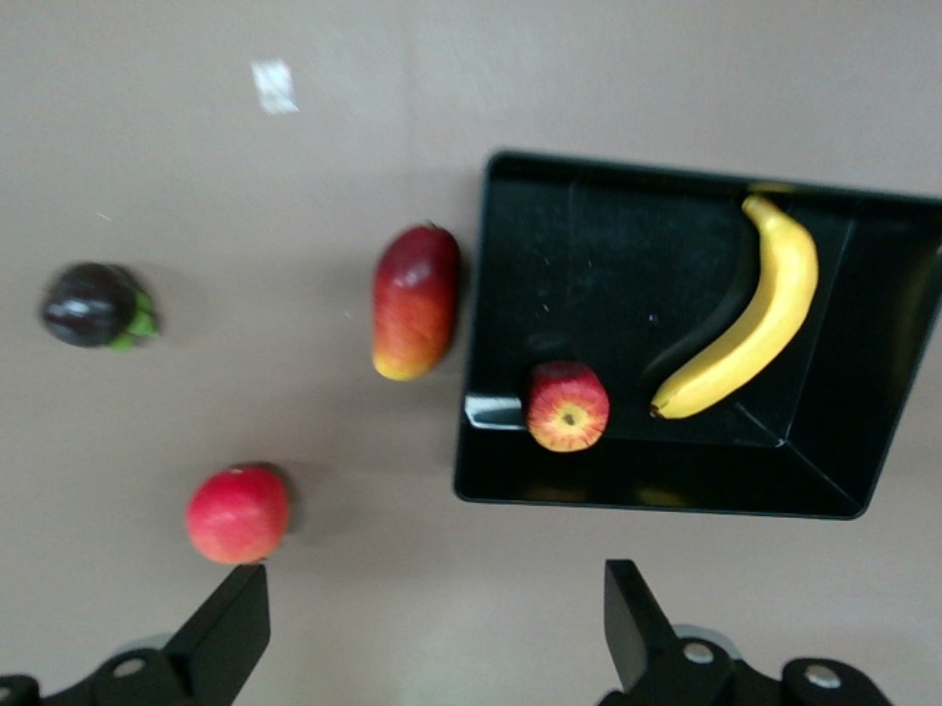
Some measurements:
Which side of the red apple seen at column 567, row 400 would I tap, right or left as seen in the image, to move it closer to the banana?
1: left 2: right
1
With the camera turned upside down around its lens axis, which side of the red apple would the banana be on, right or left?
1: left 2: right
1
